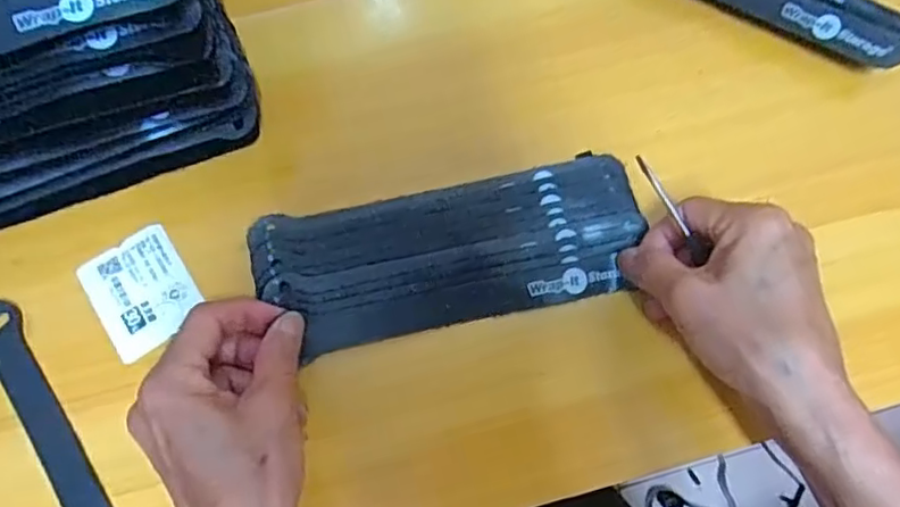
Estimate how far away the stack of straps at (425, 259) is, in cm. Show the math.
Endpoints: (255, 293), (643, 215)
True size ~ 20.5 cm
Size in pixels = sqrt((643 - 255)**2 + (293 - 215)**2) = 396 px
Focal length ~ 670 px
Depth = focal length * true size / size in pixels = 670 * 20.5 / 396 = 34.7 cm
